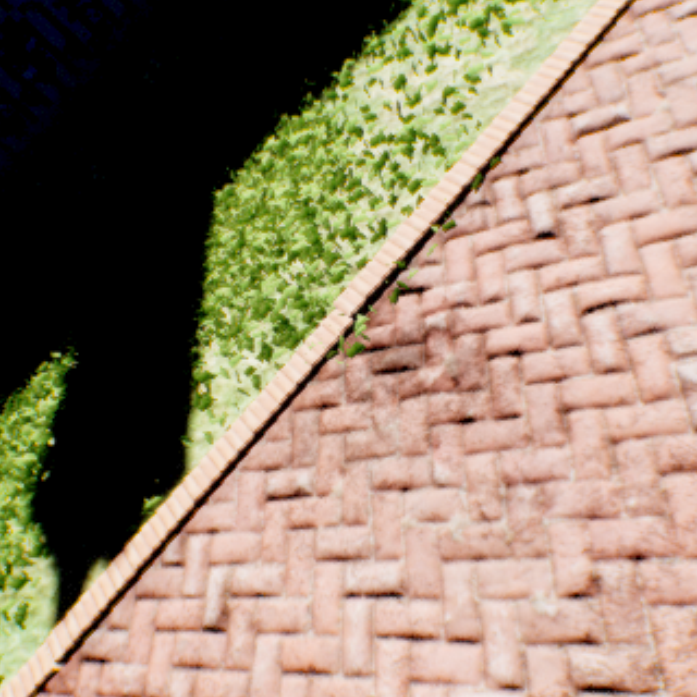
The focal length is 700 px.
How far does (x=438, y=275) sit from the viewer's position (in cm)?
391

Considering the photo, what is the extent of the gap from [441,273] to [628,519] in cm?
168

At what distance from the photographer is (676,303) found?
314 cm

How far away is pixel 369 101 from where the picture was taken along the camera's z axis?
495cm

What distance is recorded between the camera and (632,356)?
3129 millimetres

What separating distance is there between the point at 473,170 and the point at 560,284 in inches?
38.2

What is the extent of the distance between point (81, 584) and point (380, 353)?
2236mm

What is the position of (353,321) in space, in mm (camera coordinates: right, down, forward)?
(34, -162, 3998)

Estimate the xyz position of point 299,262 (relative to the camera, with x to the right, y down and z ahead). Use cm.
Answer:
(-31, -56, 451)

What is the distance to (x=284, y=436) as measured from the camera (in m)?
3.93

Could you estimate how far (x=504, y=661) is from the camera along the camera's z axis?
2.81 m

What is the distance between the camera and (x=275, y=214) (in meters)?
4.75

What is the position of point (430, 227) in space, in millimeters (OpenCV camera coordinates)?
(477, -707, 4026)

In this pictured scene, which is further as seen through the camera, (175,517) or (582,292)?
(175,517)

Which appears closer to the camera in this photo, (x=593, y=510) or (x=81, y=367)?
(x=593, y=510)

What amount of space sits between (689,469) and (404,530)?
127cm

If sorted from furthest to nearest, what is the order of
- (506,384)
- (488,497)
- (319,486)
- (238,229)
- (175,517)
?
(238,229)
(175,517)
(319,486)
(506,384)
(488,497)

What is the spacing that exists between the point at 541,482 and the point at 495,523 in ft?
0.89

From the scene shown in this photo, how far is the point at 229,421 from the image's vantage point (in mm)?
4190

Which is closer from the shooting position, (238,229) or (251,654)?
(251,654)

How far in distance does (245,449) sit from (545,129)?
8.33 ft

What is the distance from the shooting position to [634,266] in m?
3.33

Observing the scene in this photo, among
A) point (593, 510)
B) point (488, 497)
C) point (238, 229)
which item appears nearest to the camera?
point (593, 510)
